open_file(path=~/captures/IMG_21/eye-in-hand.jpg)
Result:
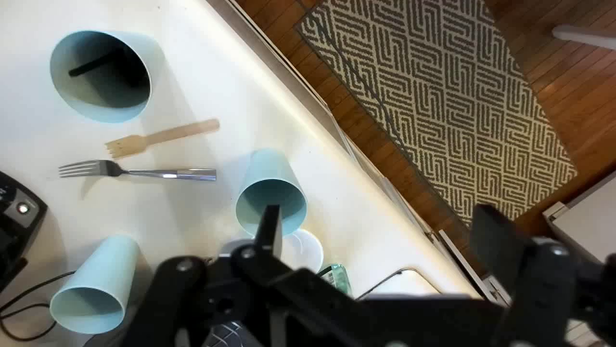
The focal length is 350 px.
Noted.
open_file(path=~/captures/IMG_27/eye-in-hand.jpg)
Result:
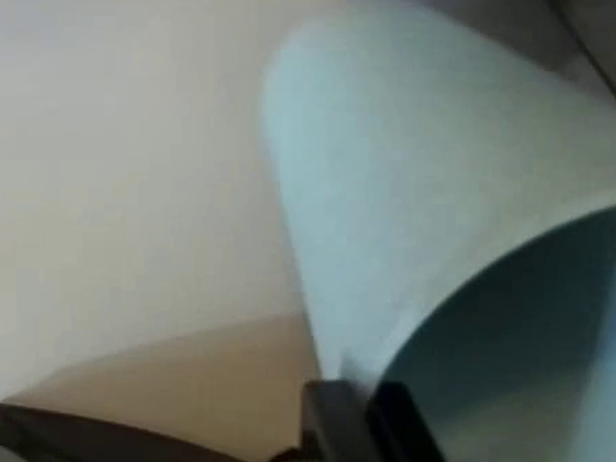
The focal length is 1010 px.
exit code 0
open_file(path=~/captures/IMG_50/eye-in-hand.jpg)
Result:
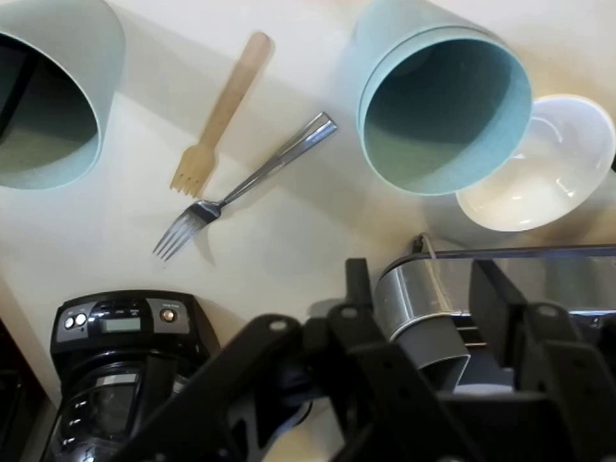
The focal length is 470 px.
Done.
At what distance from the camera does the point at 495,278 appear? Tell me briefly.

About 0.146 meters.

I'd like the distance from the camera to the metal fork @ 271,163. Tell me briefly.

I'd estimate 0.417 meters.

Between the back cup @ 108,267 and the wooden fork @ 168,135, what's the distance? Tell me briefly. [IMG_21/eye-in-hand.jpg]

approx 0.204 meters

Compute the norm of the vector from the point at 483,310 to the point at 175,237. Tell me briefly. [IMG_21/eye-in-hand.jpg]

Straight line: 0.562 meters.

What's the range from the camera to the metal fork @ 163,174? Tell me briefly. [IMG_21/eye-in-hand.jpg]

About 0.522 meters from the camera.

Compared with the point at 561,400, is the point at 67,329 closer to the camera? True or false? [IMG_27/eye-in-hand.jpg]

False

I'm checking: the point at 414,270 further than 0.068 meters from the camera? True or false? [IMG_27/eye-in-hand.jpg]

True

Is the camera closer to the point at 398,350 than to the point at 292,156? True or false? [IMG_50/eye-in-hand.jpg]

True

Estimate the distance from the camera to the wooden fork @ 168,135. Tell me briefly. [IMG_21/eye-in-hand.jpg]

Roughly 0.500 meters from the viewpoint.

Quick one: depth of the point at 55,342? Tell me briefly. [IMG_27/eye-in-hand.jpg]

0.303 meters or so.

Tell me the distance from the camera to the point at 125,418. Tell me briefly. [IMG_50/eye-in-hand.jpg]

I'd estimate 0.459 meters.

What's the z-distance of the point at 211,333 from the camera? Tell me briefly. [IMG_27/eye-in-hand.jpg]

Somewhere near 0.335 meters.

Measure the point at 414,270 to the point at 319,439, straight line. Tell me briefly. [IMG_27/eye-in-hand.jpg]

Approximately 0.032 meters.

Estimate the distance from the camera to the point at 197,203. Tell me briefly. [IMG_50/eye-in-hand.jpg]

0.438 meters.

